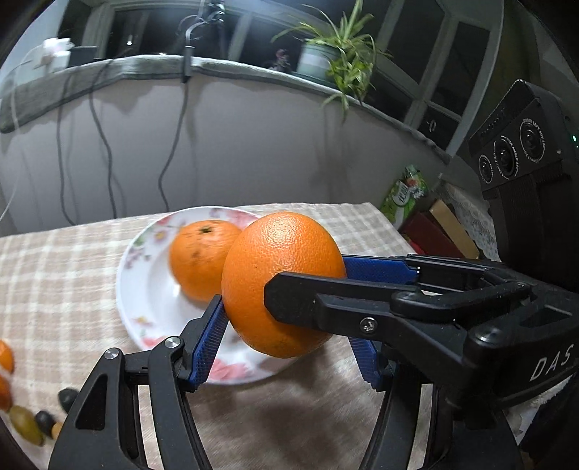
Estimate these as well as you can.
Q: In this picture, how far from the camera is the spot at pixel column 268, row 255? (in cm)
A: 9.2
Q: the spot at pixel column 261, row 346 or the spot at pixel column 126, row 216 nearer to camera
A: spot at pixel column 261, row 346
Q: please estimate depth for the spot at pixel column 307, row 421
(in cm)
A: 12.6
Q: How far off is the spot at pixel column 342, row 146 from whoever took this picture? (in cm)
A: 52.4
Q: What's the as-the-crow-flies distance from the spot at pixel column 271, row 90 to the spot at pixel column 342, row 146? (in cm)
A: 25.0
